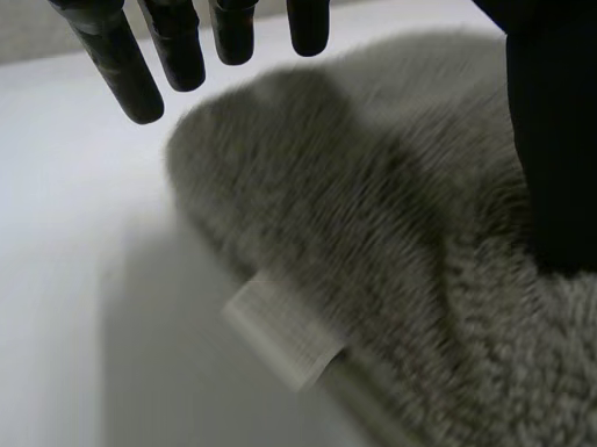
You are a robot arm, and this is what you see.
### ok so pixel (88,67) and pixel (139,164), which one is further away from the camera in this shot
pixel (88,67)

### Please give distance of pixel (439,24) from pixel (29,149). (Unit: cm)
52.1

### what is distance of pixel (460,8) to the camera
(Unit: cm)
65.6

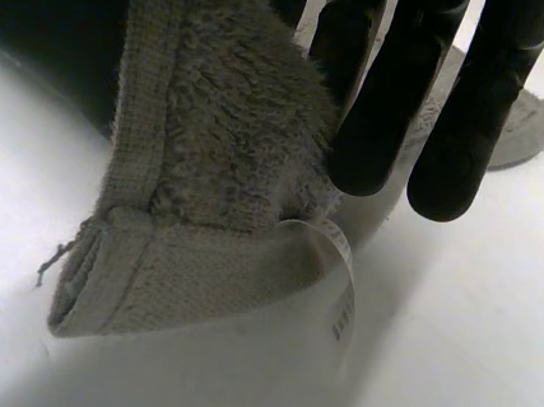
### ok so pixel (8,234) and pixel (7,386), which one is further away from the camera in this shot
pixel (8,234)

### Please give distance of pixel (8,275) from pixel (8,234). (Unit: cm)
1.4

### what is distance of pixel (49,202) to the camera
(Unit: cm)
15.7

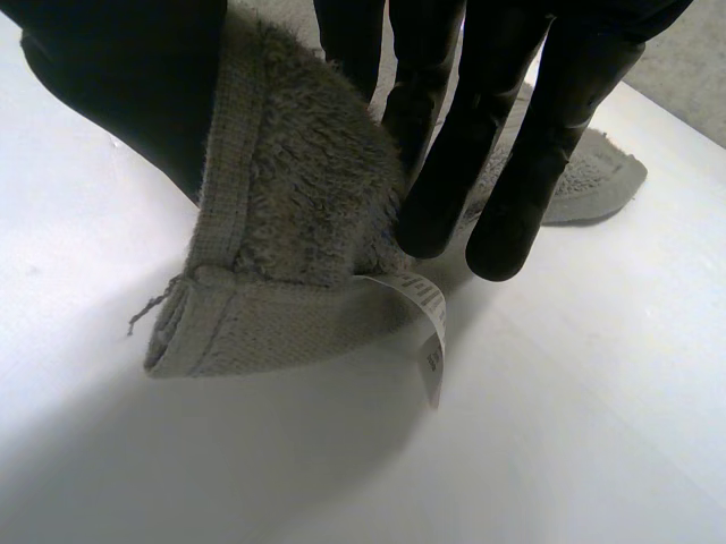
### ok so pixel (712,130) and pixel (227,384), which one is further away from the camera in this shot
pixel (712,130)

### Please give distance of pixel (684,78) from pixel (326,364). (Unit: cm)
63.2

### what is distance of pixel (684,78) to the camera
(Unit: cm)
54.0

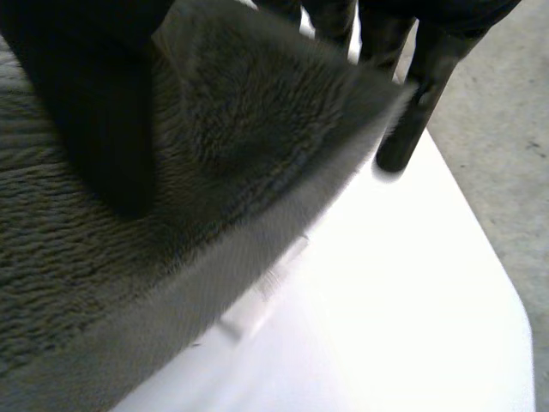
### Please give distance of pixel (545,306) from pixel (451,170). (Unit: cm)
24.6

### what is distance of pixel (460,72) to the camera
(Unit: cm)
48.5

